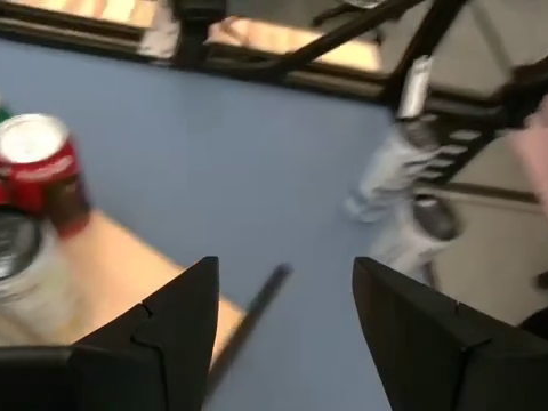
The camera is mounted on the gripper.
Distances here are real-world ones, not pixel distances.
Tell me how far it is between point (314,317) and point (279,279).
0.063 meters.
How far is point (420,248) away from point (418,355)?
0.311 meters.
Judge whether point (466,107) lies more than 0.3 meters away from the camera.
Yes.
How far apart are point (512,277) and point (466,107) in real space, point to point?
1.172 meters.
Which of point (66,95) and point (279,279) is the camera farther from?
Point (66,95).
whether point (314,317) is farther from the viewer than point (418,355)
Yes.
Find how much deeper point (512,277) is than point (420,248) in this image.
1.190 meters.
